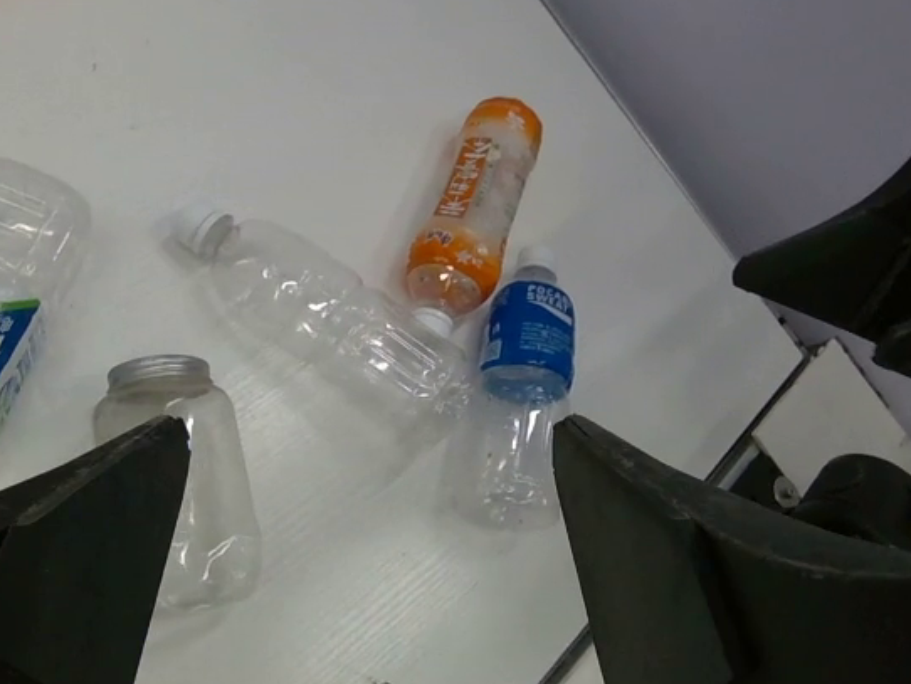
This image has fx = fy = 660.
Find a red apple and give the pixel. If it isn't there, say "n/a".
n/a
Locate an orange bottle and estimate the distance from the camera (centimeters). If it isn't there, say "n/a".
(474, 202), 46.0 cm
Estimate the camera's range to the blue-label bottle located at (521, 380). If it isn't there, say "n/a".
about 44.4 cm
